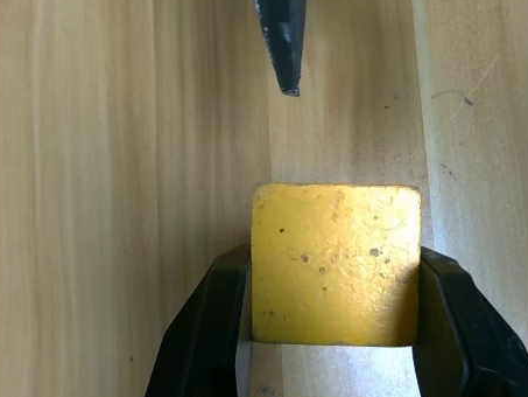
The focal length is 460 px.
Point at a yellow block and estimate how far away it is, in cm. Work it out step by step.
Pixel: (336, 248)
Edge pixels: (252, 263), (418, 266)
Size in the image = √((418 − 252)² + (266 − 263)²) = 166 px
Actual size ≈ 3.9 cm
Depth = focal length × actual size / size in the image = 460 × 3.9 / 166 = 10.8 cm
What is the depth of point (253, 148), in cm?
23.2
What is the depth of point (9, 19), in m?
0.235
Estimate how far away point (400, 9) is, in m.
0.241
